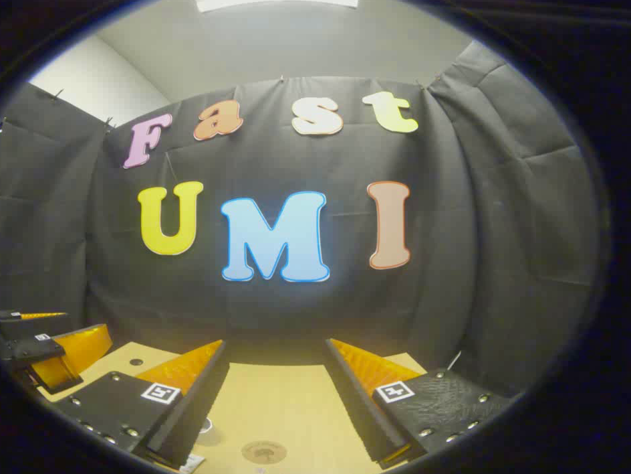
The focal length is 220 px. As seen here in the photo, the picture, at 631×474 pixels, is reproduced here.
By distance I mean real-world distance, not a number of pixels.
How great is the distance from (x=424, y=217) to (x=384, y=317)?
1.203ft

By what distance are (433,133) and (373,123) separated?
0.242 meters

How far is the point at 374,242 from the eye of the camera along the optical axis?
62.0 cm

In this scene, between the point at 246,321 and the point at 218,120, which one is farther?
the point at 218,120

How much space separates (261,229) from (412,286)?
19.66 inches

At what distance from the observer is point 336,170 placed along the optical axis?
0.640 metres

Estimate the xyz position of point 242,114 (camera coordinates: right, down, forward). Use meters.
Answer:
(-0.241, -0.533, 0.676)

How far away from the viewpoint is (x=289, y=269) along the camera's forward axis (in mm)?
611

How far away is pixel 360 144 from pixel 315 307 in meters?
0.588

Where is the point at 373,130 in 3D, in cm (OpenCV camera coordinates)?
(21.3, -41.0, 65.9)

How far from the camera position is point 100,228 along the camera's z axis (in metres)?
0.635

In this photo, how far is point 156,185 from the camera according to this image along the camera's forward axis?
2.183 ft

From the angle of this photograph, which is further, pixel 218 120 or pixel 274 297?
pixel 218 120

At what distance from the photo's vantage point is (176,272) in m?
0.631

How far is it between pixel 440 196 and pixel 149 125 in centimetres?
127.6

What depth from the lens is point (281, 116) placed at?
2.185 feet

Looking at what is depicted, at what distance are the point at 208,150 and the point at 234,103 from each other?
0.889 feet

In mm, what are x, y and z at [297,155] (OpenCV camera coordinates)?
(-47, -289, 647)

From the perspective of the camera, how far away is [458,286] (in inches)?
23.78

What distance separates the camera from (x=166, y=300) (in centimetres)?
62.5
